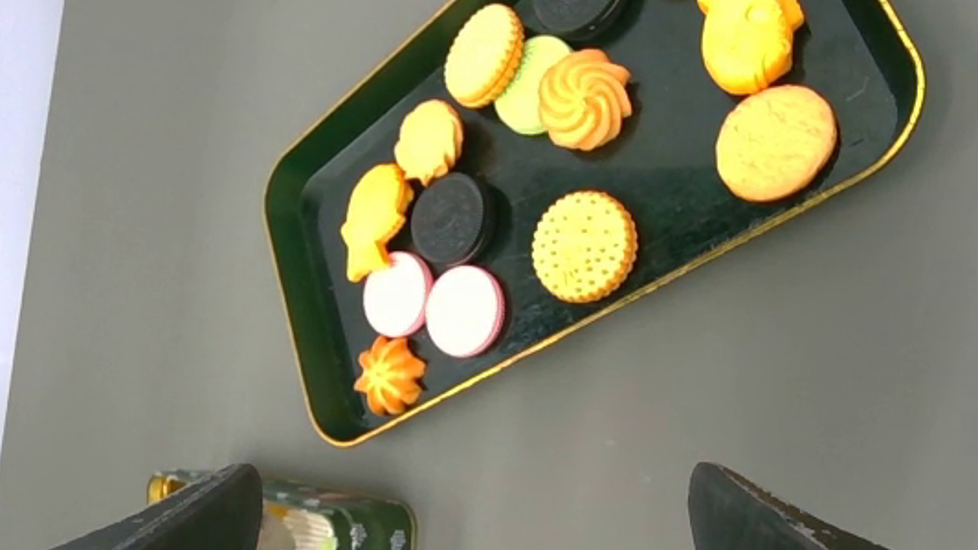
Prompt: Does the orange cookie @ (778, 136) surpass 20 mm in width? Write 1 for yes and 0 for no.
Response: 1

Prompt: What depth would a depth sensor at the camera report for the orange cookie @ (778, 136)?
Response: Approx. 263 mm

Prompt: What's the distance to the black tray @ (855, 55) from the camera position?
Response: Approx. 258 mm

